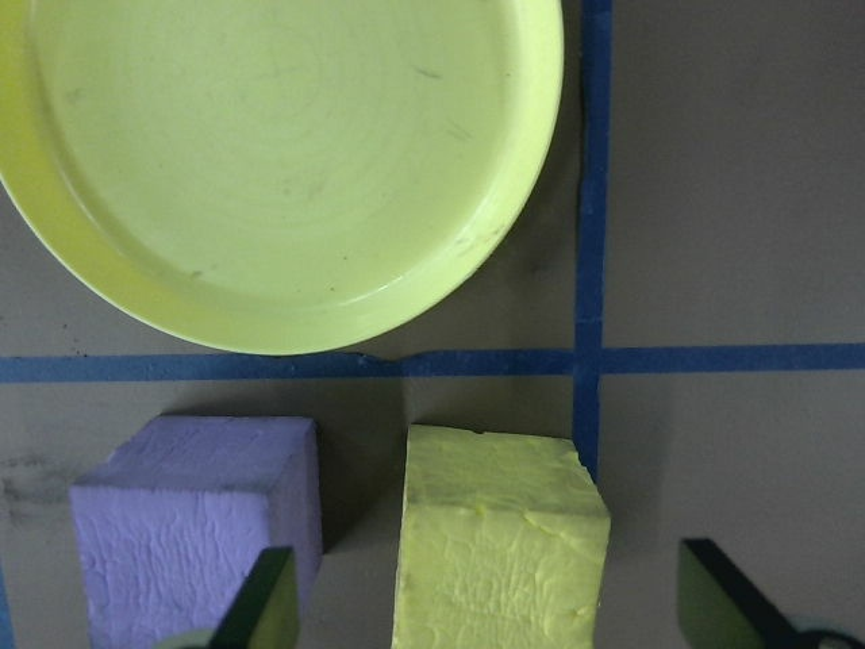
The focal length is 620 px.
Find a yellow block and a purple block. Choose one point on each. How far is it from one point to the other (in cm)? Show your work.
Yellow block: pixel (496, 534), depth ≈ 17.9 cm
Purple block: pixel (196, 529), depth ≈ 18.0 cm
Difference across the image ≈ 8.6 cm
Depth difference = 18.0 - 17.9 = 0.1 cm
Distance = sqrt(difference across the image^2 + depth difference^2) = sqrt(8.6^2 + 0.1^2) = 8.6 cm
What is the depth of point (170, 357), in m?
0.230
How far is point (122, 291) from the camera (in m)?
0.207
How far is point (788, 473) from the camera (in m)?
0.237
